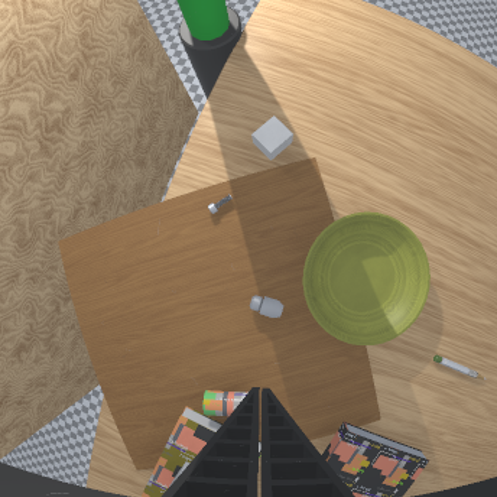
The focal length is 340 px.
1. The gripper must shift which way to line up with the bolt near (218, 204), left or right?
Left.
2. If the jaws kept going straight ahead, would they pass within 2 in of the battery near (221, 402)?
No.
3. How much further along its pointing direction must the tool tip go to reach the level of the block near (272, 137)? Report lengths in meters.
~0.249 m.
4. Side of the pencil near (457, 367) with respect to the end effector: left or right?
Right.
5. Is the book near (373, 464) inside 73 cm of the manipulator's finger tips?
Yes.
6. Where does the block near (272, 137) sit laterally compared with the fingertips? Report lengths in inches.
Right by 0.5 in.
